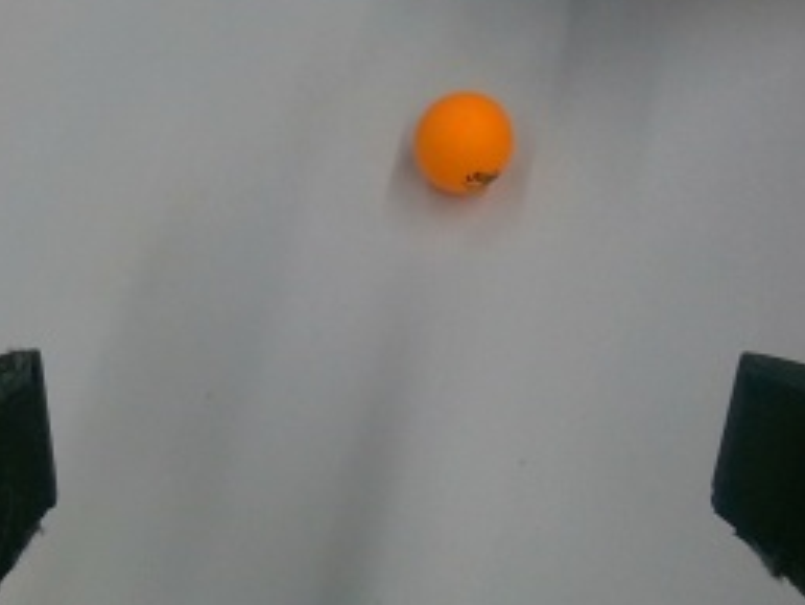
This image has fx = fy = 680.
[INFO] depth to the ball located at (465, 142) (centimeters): 26.6
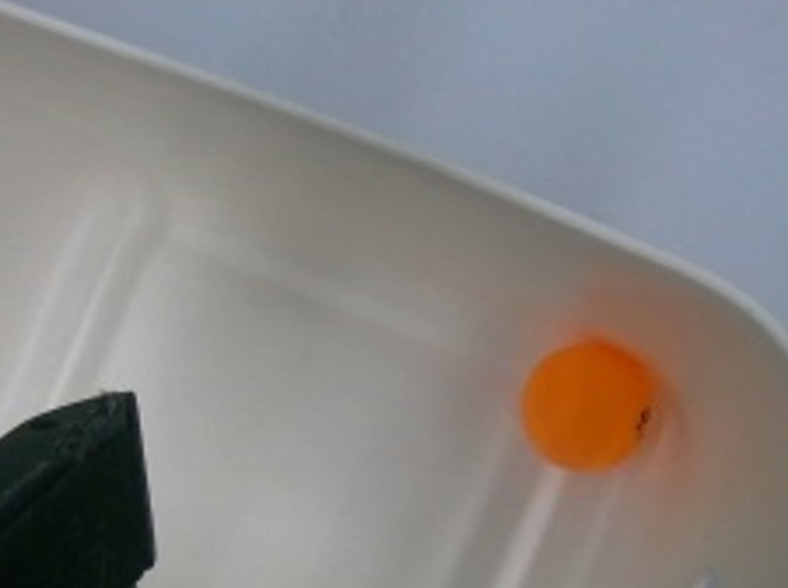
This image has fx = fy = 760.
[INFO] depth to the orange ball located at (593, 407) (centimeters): 25.9
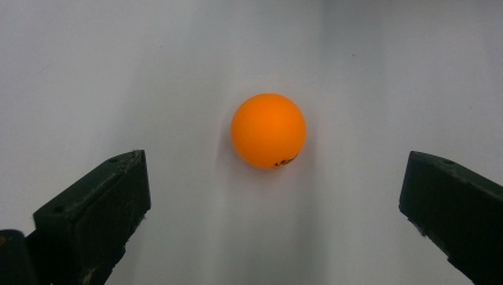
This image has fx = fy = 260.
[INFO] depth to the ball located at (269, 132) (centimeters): 12.3
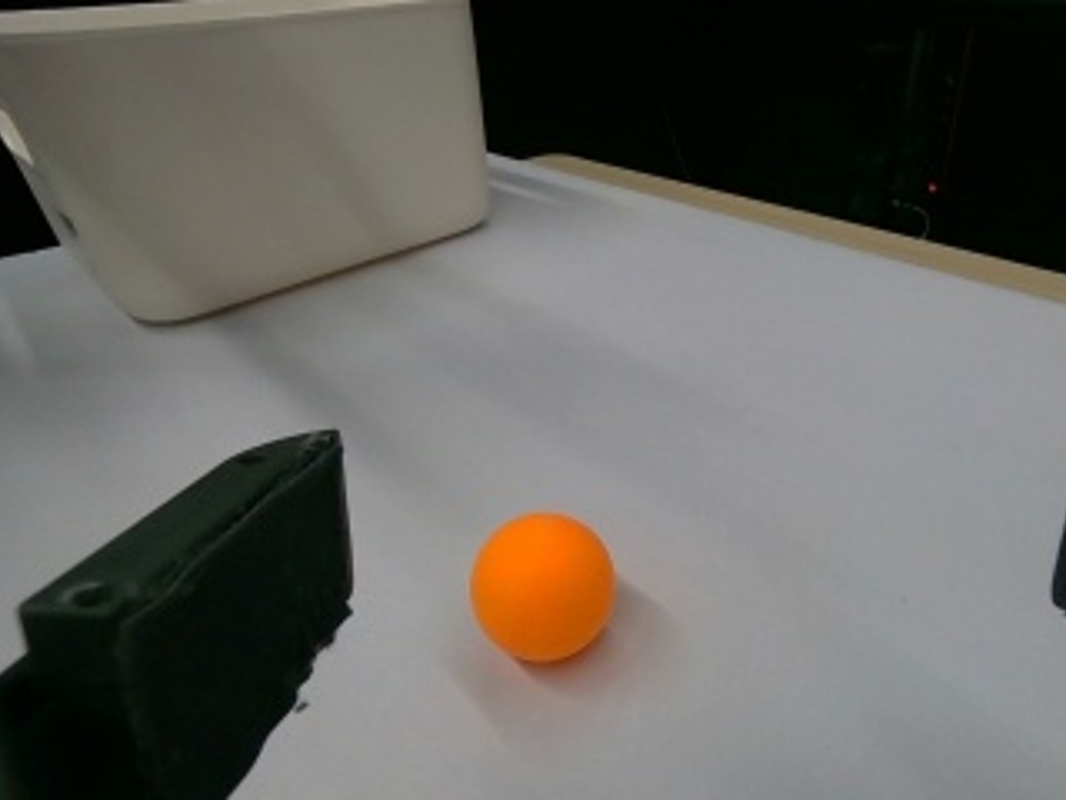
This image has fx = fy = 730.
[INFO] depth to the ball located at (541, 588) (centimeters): 18.5
